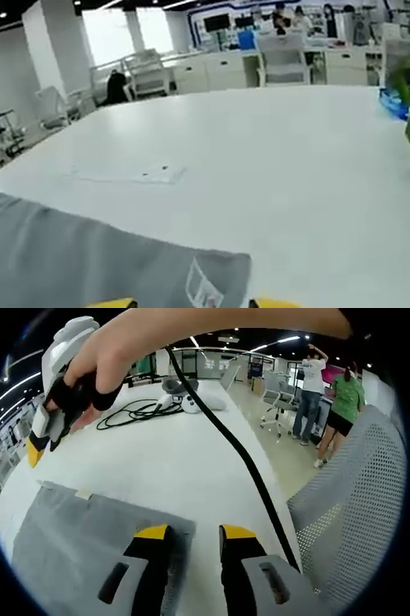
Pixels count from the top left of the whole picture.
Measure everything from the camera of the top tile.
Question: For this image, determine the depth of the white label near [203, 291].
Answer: Approximately 0.191 m

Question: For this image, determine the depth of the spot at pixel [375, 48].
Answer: Approximately 1.956 m

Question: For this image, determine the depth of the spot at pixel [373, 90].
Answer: Approximately 0.673 m

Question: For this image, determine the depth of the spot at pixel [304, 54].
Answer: Approximately 2.298 m

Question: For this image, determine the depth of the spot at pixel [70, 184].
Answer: Approximately 0.451 m

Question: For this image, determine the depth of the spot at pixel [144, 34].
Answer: Approximately 5.825 m

